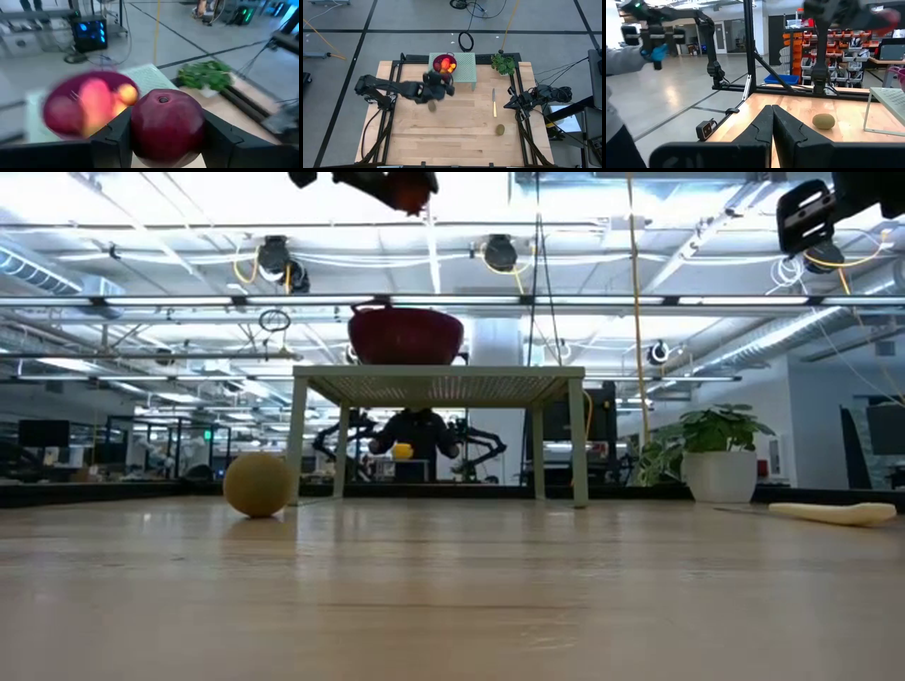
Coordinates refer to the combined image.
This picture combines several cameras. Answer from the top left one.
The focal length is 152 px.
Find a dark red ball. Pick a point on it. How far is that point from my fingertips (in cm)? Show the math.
Where the fingertips would meet: pixel (164, 111), depth ≈ 11.0 cm
Dark red ball: pixel (167, 126), depth ≈ 7.3 cm
Forward = object depth - fingertip depth = 7.3 - 11.0 = -3.7 cm
Right of the fingertips ≈ -0.2 cm
Down from the fingertips ≈ 0.1 cm
Total distance = √(forward² + right² + down²) = √((-3.7)² + (-0.2)² + 0.1²) = 3.7 cm
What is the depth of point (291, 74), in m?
2.498
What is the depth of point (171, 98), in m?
0.083
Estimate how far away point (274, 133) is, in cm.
49.7
